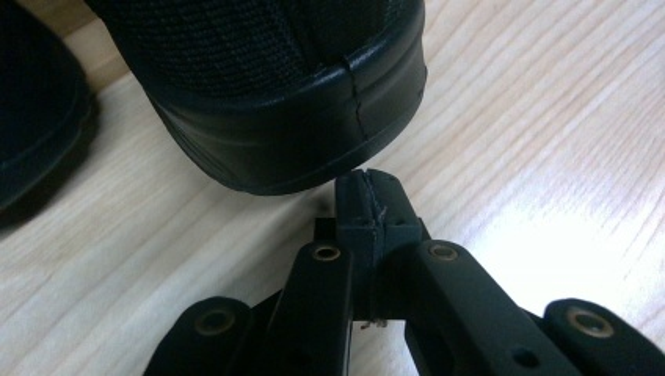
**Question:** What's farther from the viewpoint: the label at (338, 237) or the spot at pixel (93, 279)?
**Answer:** I can't answer that: there isn't a label in the photo.

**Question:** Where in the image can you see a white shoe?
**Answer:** The camera can't see the white shoe from here.

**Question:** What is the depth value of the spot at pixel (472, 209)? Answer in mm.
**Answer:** From the viewpoint of this photo, the spot at pixel (472, 209) is 120 mm away.

